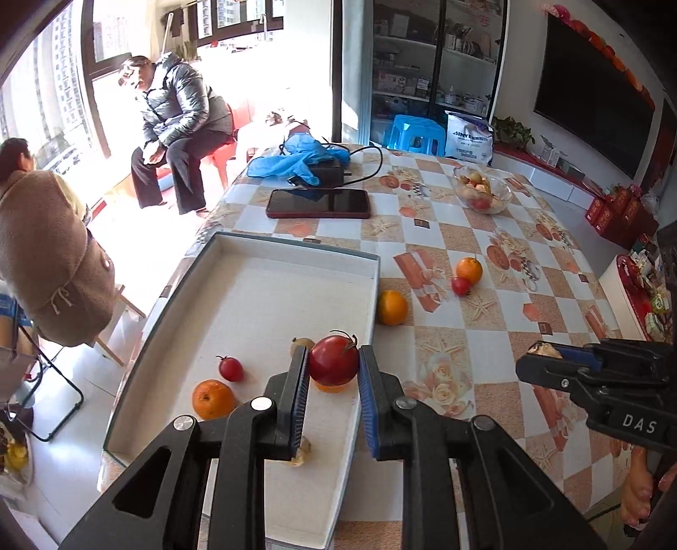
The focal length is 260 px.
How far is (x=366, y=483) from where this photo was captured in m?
0.171

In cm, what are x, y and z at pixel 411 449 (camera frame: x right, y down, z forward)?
(2.2, 4.5, 6.1)

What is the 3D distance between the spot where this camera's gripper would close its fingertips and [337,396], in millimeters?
108

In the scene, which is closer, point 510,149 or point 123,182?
point 123,182

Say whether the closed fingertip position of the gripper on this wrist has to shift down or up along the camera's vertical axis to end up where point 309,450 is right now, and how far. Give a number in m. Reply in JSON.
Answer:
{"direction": "down", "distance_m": 0.099}

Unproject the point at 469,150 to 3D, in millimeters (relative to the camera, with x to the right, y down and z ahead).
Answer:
(904, -912, 1365)

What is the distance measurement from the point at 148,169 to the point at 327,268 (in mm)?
1419

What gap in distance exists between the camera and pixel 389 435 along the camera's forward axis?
0.070 meters

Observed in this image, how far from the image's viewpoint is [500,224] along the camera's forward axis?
0.400m

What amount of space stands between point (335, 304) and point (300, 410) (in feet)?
0.647

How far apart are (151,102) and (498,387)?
5.323 ft

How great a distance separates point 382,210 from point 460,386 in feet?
0.944

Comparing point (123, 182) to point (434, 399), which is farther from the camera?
point (123, 182)

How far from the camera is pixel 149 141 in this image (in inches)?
36.98

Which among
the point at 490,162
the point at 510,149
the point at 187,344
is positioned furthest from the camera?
the point at 510,149

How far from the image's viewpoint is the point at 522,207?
44.9 centimetres

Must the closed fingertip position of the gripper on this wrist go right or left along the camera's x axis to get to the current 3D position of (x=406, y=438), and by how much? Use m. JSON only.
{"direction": "right", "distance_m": 0.023}

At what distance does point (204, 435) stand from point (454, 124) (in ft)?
6.161

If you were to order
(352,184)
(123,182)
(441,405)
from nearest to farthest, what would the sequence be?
(441,405) < (352,184) < (123,182)

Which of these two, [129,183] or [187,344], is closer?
[187,344]

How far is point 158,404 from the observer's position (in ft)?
0.639

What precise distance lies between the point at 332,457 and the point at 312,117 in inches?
60.65

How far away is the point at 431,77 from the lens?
126.3cm

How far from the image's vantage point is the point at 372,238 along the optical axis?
0.356m

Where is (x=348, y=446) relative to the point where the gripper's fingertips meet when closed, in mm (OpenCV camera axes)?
(13, 98, 60)

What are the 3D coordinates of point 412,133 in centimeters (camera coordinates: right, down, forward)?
(45.2, -87.8, 123.0)

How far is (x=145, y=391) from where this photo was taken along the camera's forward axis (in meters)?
0.196
